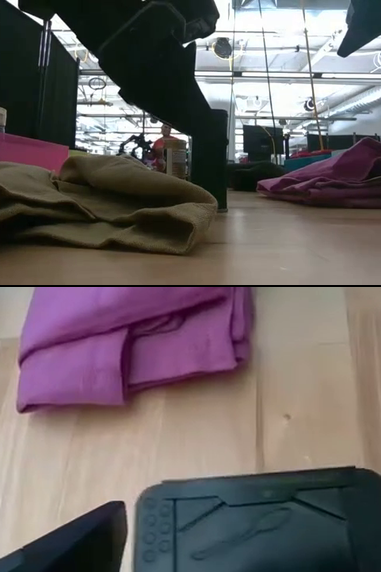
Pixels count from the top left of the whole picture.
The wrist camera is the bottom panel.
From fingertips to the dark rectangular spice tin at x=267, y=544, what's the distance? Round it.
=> Looks like 3 centimeters.
